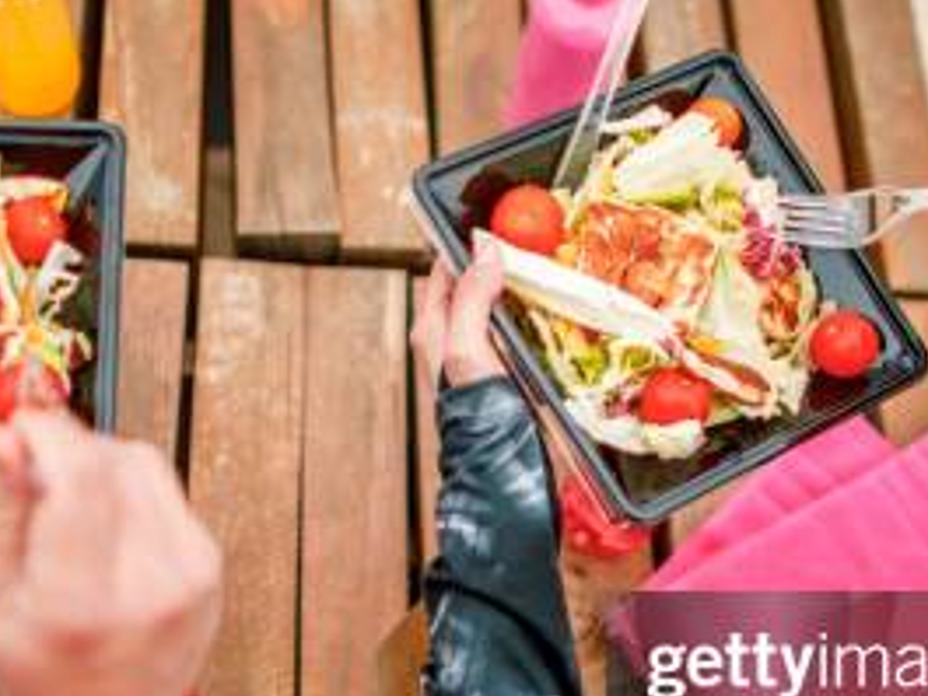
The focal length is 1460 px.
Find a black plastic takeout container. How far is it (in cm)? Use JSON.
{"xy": [835, 274], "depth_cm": 65.2}
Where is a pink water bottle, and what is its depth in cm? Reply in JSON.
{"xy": [569, 22], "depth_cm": 67.5}
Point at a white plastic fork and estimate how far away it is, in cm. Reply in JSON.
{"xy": [901, 204], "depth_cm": 65.2}
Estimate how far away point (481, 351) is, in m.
0.58
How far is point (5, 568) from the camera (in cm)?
46.9
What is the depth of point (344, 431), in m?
0.73
